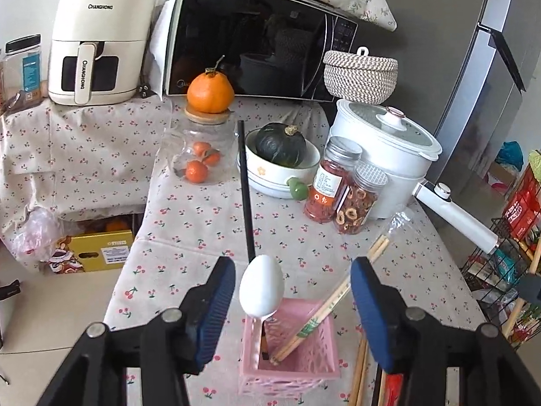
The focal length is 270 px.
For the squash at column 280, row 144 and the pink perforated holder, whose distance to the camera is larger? The squash
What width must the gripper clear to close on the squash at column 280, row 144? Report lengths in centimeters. 9.9 centimeters
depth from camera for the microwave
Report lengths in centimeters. 50.8 centimeters
